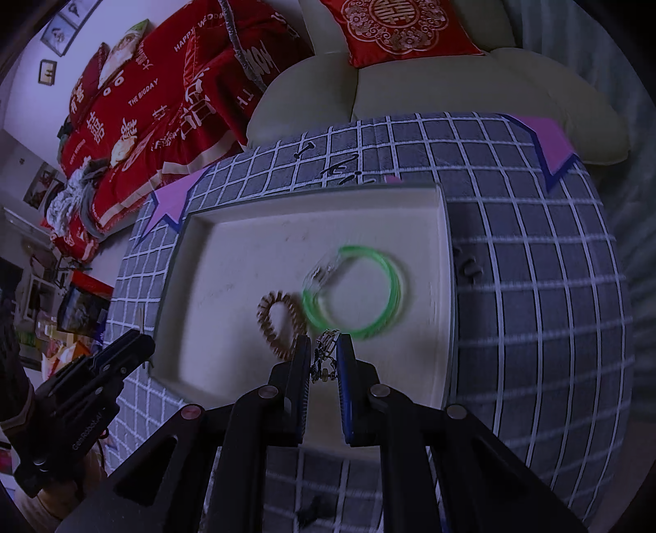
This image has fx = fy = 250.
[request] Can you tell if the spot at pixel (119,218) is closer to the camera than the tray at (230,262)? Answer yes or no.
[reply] no
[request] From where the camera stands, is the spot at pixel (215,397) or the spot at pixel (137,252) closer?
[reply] the spot at pixel (215,397)
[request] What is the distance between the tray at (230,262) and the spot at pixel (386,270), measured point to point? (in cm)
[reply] approximately 16.9 cm
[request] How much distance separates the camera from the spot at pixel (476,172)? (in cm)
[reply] approximately 20.5 cm
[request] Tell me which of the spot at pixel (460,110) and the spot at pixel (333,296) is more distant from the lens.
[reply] the spot at pixel (460,110)
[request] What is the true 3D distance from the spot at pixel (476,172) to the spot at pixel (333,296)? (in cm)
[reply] approximately 19.2 cm
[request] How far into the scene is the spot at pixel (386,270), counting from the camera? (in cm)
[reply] approximately 20.2 cm
